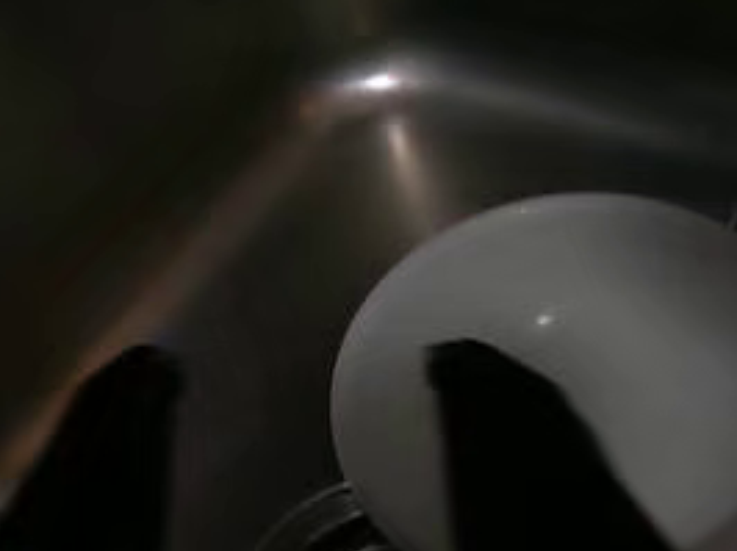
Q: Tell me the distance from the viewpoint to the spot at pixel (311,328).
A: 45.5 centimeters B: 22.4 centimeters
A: A
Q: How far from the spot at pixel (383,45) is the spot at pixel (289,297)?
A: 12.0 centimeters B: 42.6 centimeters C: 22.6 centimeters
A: A
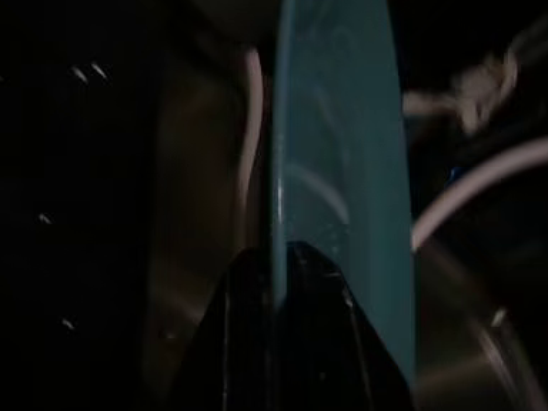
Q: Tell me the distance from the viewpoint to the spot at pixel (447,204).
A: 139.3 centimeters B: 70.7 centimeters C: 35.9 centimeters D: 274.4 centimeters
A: C
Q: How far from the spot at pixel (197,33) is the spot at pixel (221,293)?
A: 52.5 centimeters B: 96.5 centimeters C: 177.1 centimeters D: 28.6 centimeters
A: D
